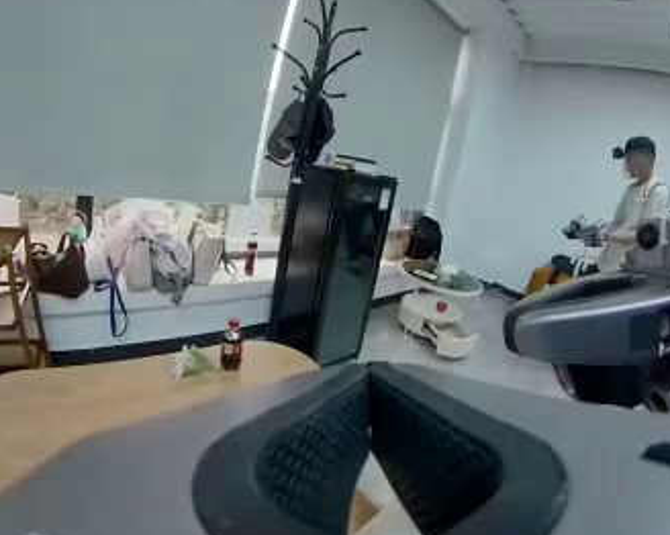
estimated 3D distance, the surface at (462, 182) to the bottle at (233, 346) - 2.46 m
distance the surface at (260, 178) to the surface at (227, 105) - 0.44 m
the surface at (462, 182) or the bottle at (233, 346) farther away - The surface at (462, 182)
nearer to lens (the surface at (444, 270) / the surface at (227, 105)) - The surface at (227, 105)
depth at the surface at (256, 317) - 1.75 m
camera depth of the surface at (260, 178) - 1.66 m
line length the surface at (256, 317) to the surface at (444, 270) - 1.33 m
